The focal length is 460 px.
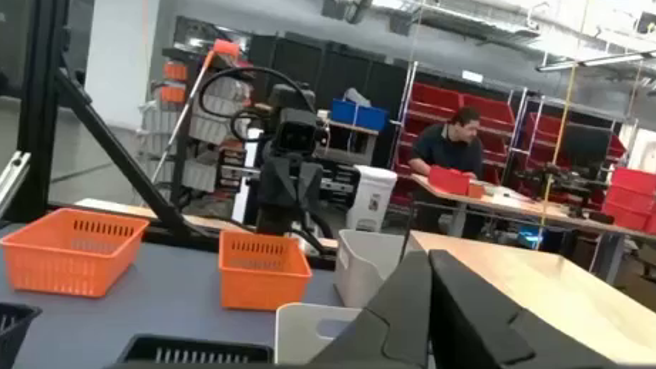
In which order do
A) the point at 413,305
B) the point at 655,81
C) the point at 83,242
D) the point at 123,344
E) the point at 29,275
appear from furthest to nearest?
the point at 655,81 > the point at 83,242 > the point at 29,275 > the point at 123,344 > the point at 413,305

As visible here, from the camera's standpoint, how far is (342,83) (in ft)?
13.795

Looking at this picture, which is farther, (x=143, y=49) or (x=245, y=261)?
(x=143, y=49)

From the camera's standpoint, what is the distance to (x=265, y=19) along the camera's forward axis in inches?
179.19

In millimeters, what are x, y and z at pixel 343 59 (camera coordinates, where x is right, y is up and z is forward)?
(154, 1135, 4191)

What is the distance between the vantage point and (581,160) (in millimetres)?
3318

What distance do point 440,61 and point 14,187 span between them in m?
4.246

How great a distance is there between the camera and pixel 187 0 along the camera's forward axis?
4.575 meters

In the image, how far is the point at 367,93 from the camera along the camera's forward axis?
13.733 ft

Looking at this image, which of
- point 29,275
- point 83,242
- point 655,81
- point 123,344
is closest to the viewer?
point 123,344

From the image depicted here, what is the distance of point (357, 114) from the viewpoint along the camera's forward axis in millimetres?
4061

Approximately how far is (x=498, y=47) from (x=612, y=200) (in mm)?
2354

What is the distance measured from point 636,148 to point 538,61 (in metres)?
1.276

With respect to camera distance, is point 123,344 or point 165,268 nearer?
point 123,344

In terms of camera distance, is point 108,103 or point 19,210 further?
point 108,103

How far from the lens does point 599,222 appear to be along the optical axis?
240.4 centimetres

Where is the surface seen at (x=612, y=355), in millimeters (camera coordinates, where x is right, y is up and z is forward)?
(188, -113, 281)

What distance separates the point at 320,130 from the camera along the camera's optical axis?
0.621 meters

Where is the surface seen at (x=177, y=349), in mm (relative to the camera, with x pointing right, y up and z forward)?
(-120, -133, 384)

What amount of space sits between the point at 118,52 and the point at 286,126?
4.575m

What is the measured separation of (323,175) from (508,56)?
14.360 ft

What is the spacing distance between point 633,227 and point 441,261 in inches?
115.58

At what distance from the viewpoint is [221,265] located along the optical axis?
1.835 feet
